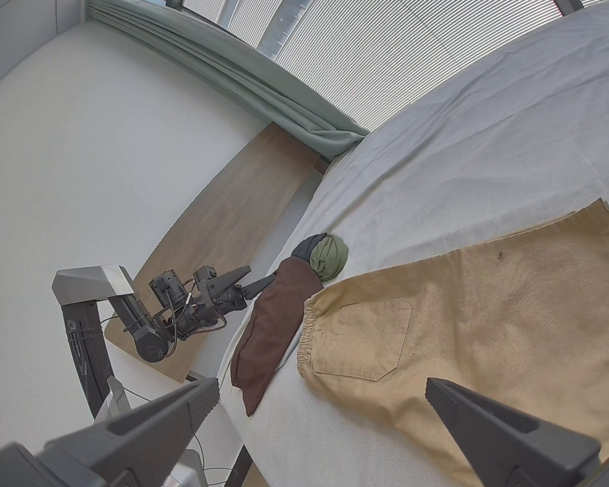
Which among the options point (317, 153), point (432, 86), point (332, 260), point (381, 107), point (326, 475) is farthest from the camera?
point (317, 153)

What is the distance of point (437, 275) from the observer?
0.261 metres

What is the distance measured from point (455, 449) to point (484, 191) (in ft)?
1.130

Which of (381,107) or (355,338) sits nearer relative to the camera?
(355,338)

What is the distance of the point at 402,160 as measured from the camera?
58.6 centimetres

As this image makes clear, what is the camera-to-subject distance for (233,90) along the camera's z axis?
1193 millimetres

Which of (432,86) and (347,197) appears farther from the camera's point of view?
(432,86)

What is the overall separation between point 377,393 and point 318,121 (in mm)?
1355

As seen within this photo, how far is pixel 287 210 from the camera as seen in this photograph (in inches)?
49.74

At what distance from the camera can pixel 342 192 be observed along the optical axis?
0.871m

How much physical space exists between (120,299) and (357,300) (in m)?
0.424

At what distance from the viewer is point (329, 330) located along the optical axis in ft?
1.182

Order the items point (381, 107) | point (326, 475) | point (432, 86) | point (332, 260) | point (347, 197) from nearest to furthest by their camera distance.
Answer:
1. point (326, 475)
2. point (332, 260)
3. point (347, 197)
4. point (432, 86)
5. point (381, 107)

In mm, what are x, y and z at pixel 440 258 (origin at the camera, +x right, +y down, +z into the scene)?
(180, 17, 266)

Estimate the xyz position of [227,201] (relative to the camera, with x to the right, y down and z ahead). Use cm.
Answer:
(-38.5, -21.1, 109.6)

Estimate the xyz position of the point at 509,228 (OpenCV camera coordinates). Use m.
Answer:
(0.254, -0.026, 0.214)

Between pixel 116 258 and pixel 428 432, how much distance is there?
45.47 inches

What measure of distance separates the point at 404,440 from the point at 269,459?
280 millimetres

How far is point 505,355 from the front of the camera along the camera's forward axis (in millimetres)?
142

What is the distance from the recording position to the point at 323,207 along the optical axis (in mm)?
950

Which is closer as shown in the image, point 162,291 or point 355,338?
point 355,338

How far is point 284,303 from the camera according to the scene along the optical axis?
0.554 meters

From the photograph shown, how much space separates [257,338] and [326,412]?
30.9cm
